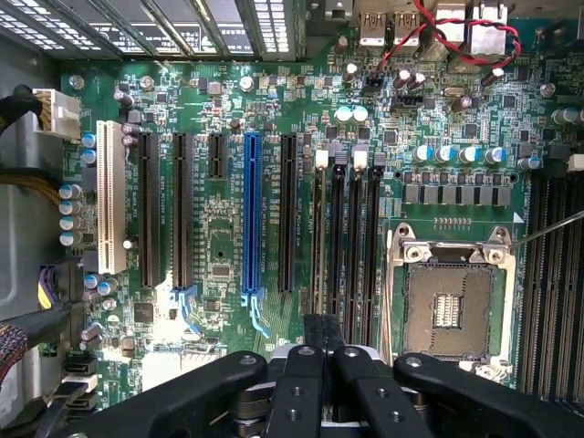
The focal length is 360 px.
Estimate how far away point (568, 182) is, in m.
0.202
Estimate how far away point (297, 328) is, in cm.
21.6
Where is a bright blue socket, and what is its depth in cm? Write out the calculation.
Position in the image: (255, 219)
Endpoints: (249, 132), (254, 327)
Size in pixels = √((254 − 249)² + (327 − 132)²) = 195 px
Actual size ≈ 10.9 cm
Depth = focal length × actual size / size in pixels = 360 × 10.9 / 195 = 20.1 cm
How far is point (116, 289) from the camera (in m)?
0.216
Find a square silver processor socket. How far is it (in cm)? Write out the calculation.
Position in the image: (448, 306)
Endpoints: (402, 290), (512, 294)
Size in pixels = √((512 − 402)² + (294 − 290)²) = 110 px
Actual size ≈ 6.5 cm
Depth = focal length × actual size / size in pixels = 360 × 6.5 / 110 = 21.3 cm
